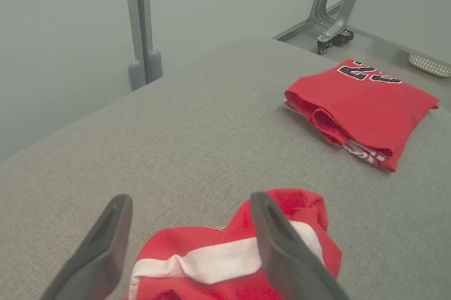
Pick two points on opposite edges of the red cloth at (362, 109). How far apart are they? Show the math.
Physical size ≈ 15.2 cm
Endpoints: (300, 79), (410, 133)
Size in the image = √((410 - 300)² + (133 - 79)²) = 123 px
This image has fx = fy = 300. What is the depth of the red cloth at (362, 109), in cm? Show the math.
Depth = focal length × physical size / size in the image = 300 × 15.2 / 123 = 37.1 cm
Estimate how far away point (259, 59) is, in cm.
54.0
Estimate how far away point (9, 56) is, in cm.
55.5
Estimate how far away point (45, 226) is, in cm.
29.5
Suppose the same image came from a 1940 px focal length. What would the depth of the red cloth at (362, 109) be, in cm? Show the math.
Depth = focal length × physical size / size in the image = 1940 × 15.2 / 123 = 239.7 cm
